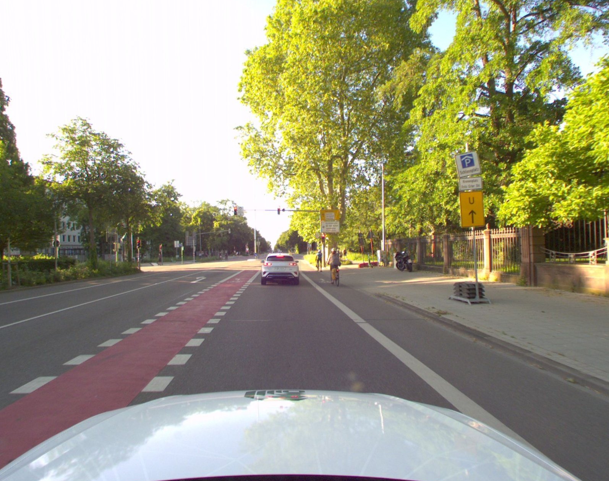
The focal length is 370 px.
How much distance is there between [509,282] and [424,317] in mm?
6990

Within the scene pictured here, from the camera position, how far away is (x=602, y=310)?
824cm

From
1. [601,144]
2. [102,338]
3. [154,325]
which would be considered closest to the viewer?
[102,338]

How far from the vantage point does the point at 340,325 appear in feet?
25.0

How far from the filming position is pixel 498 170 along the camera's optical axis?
1680 centimetres

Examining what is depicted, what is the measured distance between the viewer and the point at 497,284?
1352 centimetres

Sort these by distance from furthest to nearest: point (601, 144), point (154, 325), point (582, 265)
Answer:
1. point (582, 265)
2. point (601, 144)
3. point (154, 325)

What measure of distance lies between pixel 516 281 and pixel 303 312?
28.7 feet

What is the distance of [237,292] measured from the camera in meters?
14.0

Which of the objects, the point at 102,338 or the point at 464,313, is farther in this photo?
the point at 464,313

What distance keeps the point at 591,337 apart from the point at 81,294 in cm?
1588

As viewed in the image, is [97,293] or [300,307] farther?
[97,293]

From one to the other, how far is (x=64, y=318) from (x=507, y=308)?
1036 centimetres

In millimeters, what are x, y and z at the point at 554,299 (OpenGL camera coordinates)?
(6170, -1461, -9897)

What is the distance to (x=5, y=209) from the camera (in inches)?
649

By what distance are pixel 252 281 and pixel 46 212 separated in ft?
54.2

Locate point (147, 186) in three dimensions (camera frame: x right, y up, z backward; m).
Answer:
(-13.64, 4.54, -30.84)

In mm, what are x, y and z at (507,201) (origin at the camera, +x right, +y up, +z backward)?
(5818, 1090, -11427)

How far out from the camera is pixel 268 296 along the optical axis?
12.8 meters

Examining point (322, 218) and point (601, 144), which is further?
point (322, 218)

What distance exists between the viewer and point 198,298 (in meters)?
12.0

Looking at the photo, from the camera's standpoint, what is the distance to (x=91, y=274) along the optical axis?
24745 millimetres

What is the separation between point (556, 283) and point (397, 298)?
15.9ft
